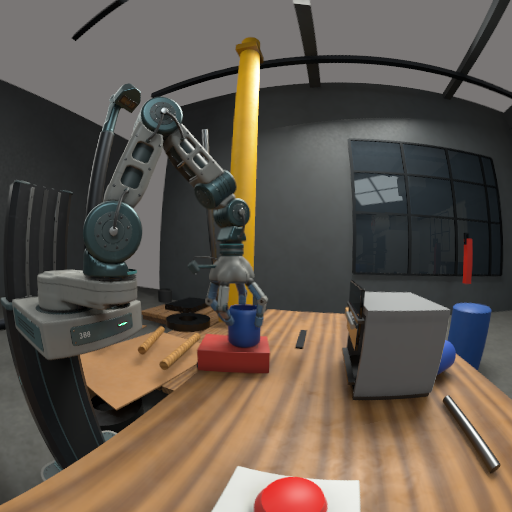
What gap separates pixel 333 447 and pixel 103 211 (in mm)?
537

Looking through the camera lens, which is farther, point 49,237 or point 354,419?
point 49,237

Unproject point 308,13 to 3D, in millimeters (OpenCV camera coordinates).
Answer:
(814, -3761, 2065)

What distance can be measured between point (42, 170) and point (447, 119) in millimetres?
9666

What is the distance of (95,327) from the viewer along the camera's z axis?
1.246ft

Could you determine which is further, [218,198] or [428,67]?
[428,67]

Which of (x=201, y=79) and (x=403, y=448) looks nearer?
(x=403, y=448)

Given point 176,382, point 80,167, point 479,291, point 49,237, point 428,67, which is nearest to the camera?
point 49,237

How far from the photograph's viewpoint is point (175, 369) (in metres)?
1.53

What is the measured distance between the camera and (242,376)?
50.6cm

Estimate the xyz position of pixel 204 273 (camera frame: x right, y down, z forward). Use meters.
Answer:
(-1.079, 0.367, 4.733)

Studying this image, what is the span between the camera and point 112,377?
1.24 m

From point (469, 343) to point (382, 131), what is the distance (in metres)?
4.10

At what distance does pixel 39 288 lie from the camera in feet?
1.10

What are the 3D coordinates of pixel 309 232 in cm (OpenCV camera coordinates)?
(98.2, -43.1, 413.3)

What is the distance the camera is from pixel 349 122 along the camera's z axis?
3.87m

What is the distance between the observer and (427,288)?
3471 millimetres

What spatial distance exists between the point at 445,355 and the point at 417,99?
572.3 centimetres

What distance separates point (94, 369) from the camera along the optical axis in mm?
1272

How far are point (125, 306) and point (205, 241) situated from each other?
444.6 cm

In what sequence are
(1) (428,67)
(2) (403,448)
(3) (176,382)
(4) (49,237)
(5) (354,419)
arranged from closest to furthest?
(2) (403,448) → (5) (354,419) → (4) (49,237) → (3) (176,382) → (1) (428,67)

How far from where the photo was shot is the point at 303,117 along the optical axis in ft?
13.59

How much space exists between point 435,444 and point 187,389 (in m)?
0.49
